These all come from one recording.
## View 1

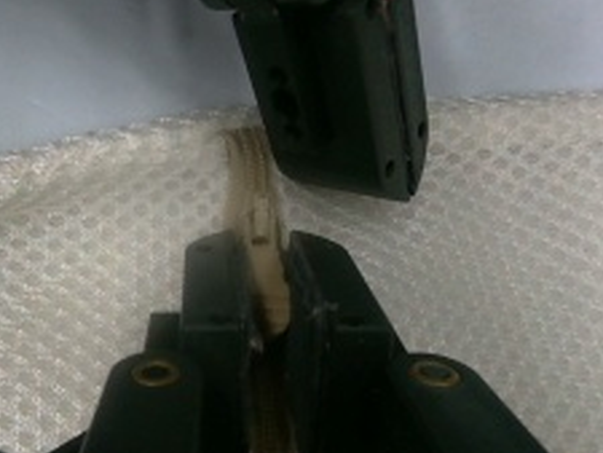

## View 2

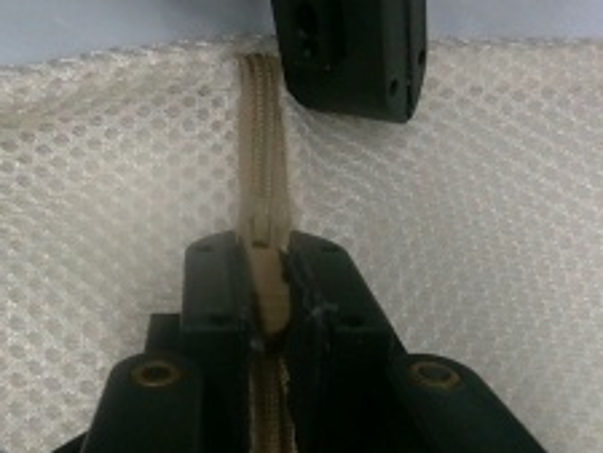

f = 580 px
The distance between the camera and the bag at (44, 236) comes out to 11.1 cm.
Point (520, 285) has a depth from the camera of 13.5 cm.
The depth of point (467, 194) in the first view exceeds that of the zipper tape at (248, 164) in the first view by 2.1 cm.
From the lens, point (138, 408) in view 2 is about 6.0 cm away.
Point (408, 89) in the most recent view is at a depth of 12.3 cm.
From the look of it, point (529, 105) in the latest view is 14.7 cm from the camera.
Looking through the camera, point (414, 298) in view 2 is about 12.8 cm away.
